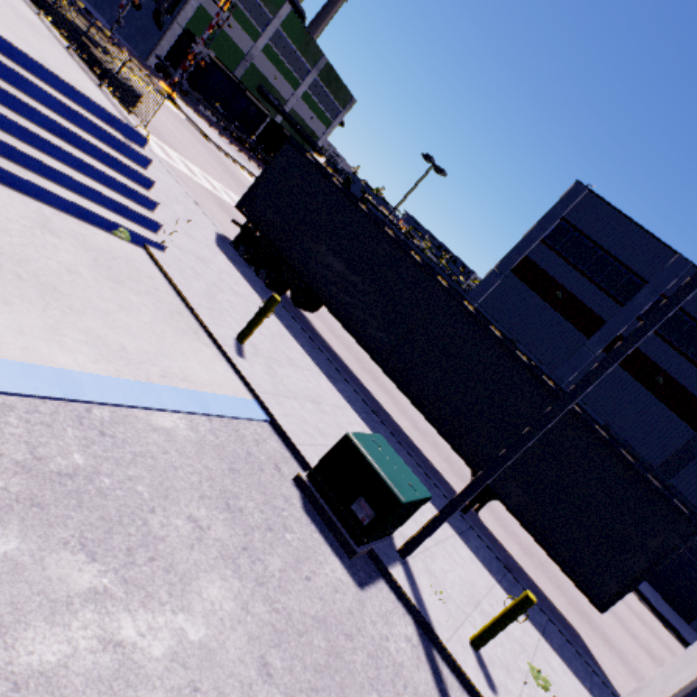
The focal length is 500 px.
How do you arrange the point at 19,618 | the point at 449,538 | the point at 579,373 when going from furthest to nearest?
the point at 579,373 > the point at 449,538 > the point at 19,618

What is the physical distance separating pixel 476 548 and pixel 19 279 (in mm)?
9527

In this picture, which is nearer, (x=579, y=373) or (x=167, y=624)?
(x=167, y=624)

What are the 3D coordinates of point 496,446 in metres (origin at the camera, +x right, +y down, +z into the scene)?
(3.56, 2.38, 11.51)

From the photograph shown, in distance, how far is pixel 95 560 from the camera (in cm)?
417

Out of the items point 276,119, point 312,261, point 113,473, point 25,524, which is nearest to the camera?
point 25,524

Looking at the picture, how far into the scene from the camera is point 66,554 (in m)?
4.04

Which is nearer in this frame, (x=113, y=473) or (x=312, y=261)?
(x=113, y=473)

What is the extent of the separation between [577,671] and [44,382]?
10.4m

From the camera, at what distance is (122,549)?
4.43m

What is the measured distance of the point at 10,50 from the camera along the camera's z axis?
31.9ft

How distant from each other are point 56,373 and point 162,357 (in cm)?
203

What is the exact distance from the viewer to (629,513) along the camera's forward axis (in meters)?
9.95

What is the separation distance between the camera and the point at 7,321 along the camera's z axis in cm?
584

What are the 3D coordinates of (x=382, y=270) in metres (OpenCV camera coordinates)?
(1.00, -2.07, 13.91)

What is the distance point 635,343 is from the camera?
6.75 meters

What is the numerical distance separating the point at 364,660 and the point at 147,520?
287 cm

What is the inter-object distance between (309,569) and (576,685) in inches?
249

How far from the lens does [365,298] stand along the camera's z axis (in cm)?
1398

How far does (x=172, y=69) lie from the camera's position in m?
51.3

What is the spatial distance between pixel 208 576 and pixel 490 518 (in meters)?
11.4

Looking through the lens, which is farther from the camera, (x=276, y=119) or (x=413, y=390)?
(x=276, y=119)

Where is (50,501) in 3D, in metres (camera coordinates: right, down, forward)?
(-2.53, 1.33, 4.35)
